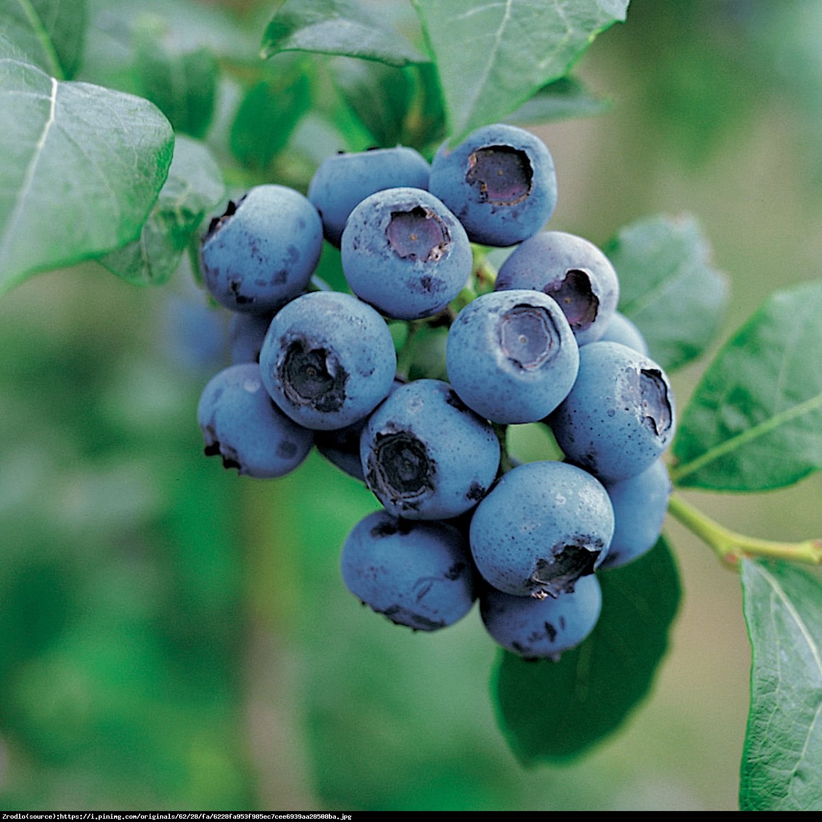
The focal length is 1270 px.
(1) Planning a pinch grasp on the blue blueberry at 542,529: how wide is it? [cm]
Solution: Approximately 1.7 centimeters.
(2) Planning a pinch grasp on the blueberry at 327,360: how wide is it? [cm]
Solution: Approximately 1.5 centimeters.
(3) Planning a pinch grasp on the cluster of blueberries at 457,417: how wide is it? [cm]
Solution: Approximately 5.9 centimeters.
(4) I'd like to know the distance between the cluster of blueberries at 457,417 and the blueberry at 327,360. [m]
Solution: Approximately 0.016 meters.
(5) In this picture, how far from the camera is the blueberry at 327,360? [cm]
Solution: Approximately 13.9 centimeters.
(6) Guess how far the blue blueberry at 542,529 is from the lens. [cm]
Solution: Approximately 13.9 centimeters.
